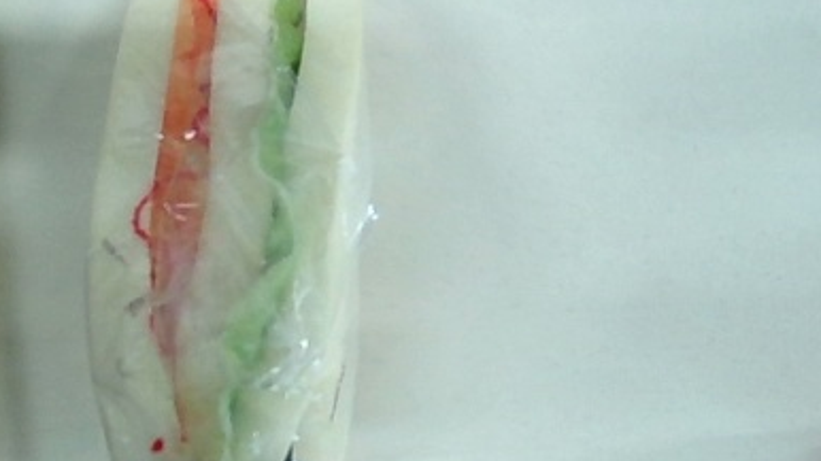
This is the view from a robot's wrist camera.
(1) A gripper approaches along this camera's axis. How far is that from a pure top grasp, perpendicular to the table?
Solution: 19°
